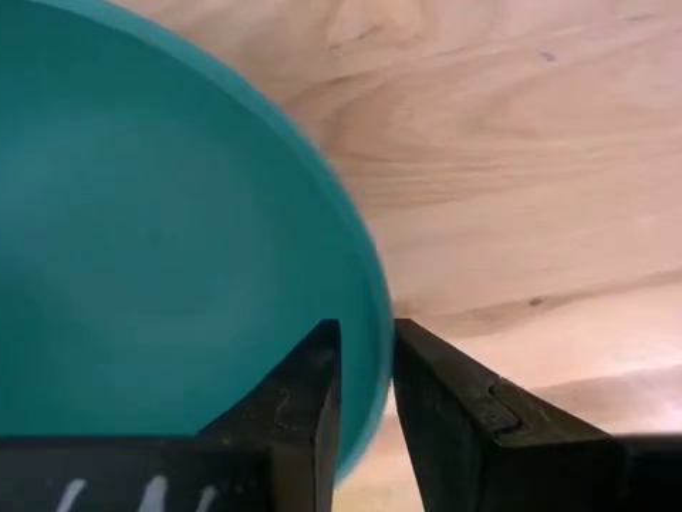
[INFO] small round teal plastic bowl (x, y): (78,243)
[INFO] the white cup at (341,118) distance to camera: no white cup in this image
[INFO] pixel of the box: not visible
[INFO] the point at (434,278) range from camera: 0.172 metres
